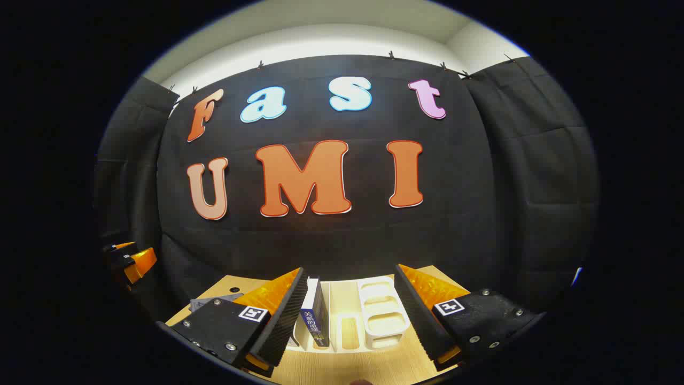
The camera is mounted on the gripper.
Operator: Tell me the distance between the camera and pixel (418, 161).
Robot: Estimated at 71.6 centimeters.
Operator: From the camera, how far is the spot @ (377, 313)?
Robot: 31.6 centimeters from the camera.
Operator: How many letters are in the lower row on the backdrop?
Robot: There are three letters in the lower row.
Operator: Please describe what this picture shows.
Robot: A fisheye view shows the black and orange jaws of a gripper above a wooden surface holding a dark blue book and a pale compartmented object, with colourful letters spelling "Fast UMI" on a black curtain behind.
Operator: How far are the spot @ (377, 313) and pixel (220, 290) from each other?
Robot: It's about 76.7 centimeters.
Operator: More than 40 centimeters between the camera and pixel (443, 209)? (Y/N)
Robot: Y
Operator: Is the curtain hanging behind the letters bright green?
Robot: No, the curtain behind the letters is black.
